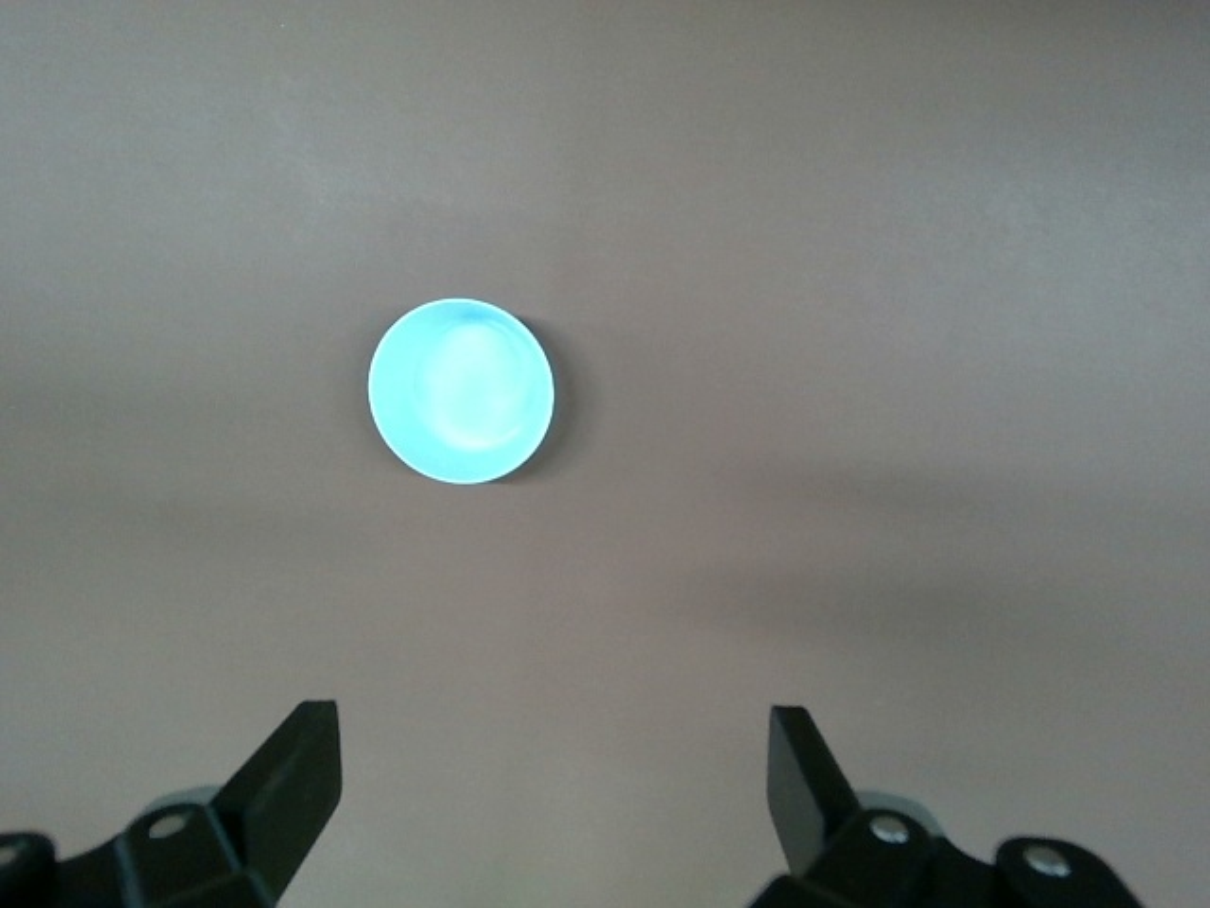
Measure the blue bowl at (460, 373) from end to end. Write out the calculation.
Physical size ≈ 12.0 cm
Edge pixels: (461, 299), (461, 483)
Apparent size = 483 − 299 = 184 px
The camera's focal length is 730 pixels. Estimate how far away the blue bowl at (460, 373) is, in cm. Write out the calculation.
Distance = focal length × physical size / apparent size = 730 × 12.0 / 184 = 47.6 cm
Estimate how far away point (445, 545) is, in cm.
53.8
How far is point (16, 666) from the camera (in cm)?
56.5
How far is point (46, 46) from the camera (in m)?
0.472
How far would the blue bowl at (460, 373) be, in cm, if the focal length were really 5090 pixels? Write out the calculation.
Distance = focal length × physical size / apparent size = 5090 × 12.0 / 184 = 332.0 cm
